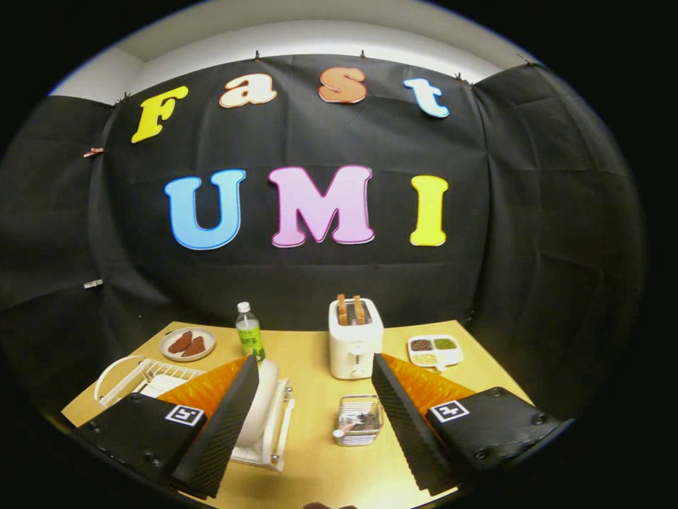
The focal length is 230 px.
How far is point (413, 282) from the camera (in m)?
0.818
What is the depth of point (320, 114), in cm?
67.0
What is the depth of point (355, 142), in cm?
70.2
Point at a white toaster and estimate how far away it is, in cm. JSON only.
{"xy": [355, 339], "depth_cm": 44.9}
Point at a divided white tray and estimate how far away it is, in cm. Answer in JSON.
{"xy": [436, 350], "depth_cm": 54.7}
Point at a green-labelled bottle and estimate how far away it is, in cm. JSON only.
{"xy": [249, 331], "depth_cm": 51.7}
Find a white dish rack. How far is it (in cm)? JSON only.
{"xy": [268, 431], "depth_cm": 27.9}
